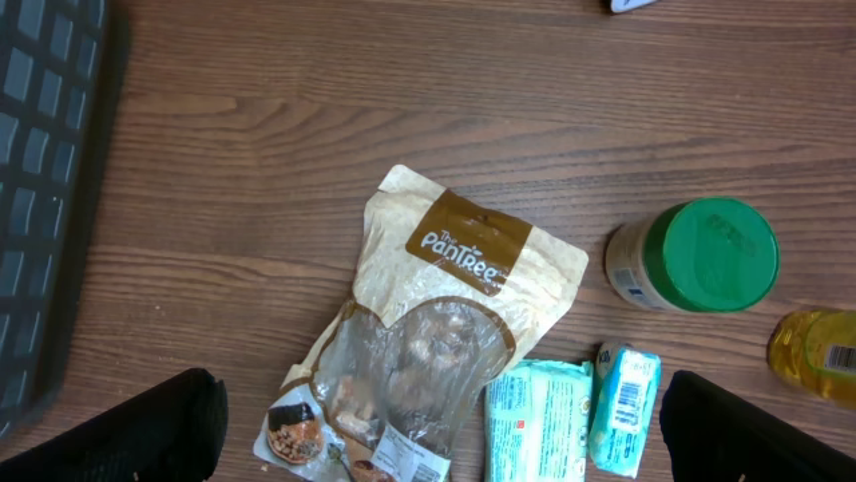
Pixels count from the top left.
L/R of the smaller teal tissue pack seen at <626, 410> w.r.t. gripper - right
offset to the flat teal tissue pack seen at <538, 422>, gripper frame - right: 7 cm, then down: 16 cm, then forward: 13 cm
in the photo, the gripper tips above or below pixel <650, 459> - above
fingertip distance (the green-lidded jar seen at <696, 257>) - 21 cm
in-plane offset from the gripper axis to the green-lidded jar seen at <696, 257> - right: 15 cm, then down: 4 cm
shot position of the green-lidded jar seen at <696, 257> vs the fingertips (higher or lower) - higher
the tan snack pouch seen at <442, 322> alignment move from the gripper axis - right: 1 cm, then down: 10 cm
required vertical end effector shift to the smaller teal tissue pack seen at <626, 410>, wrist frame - down: 14 cm
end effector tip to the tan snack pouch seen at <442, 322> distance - 19 cm
